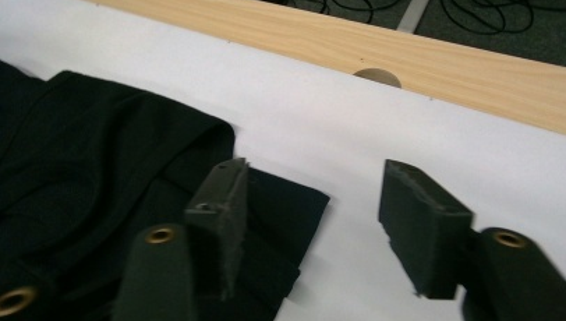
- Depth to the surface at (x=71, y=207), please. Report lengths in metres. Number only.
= 0.226
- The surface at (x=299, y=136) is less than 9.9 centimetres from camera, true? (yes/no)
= no
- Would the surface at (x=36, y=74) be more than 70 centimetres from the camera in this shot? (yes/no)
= no
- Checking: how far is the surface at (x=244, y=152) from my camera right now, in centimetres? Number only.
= 23.4
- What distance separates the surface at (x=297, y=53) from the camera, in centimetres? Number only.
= 31.4
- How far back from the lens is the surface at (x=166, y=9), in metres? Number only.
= 0.386
